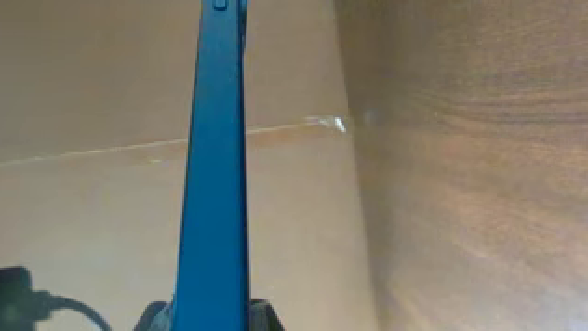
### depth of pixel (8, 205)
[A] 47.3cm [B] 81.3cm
B

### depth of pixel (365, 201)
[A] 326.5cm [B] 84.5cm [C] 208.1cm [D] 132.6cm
B

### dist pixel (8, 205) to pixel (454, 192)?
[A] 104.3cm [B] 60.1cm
B

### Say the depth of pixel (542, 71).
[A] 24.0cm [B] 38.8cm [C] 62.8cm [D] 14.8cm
B

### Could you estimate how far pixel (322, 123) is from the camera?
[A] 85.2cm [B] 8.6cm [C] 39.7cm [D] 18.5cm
A

